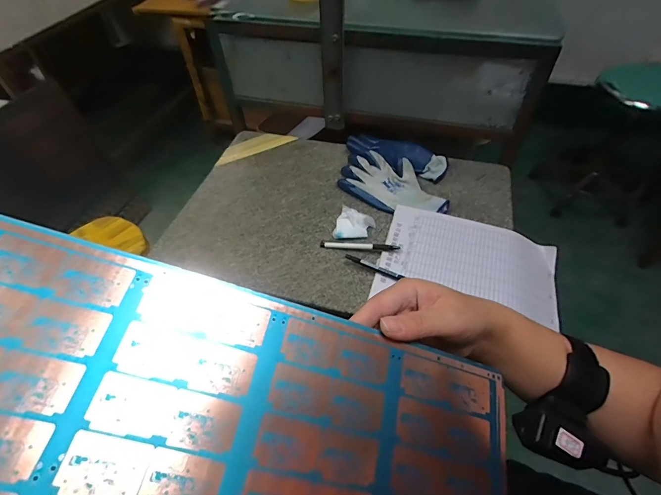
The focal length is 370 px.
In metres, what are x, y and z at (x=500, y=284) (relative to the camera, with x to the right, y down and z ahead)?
(0.263, 0.057, 0.565)

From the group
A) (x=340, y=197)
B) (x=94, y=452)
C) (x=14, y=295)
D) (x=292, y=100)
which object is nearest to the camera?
(x=94, y=452)

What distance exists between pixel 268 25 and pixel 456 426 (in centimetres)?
73.2

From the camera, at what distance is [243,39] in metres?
0.726

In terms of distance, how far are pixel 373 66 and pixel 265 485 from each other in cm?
72.2

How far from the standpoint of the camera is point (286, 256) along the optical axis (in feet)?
2.035

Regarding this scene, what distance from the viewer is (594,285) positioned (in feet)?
3.726

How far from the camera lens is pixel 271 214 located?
687 mm

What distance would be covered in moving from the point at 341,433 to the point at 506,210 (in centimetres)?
57.3

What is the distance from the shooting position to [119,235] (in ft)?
2.955

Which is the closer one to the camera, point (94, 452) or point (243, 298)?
point (94, 452)

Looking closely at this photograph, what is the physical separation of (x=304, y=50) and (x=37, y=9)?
900 mm

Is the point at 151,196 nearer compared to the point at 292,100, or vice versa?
the point at 292,100

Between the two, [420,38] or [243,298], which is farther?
[420,38]

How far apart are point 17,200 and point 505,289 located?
1250 mm

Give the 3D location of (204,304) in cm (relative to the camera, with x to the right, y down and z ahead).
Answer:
(-7.9, 3.5, 22.8)

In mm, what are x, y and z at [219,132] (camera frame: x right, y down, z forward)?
(-479, -498, 1583)

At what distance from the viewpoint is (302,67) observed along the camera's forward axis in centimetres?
73.1

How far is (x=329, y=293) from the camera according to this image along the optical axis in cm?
57.1

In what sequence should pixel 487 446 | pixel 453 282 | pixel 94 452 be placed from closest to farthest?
1. pixel 94 452
2. pixel 487 446
3. pixel 453 282

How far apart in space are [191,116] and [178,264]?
1296 mm

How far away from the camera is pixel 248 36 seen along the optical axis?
2.360 ft

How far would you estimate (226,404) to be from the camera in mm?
209
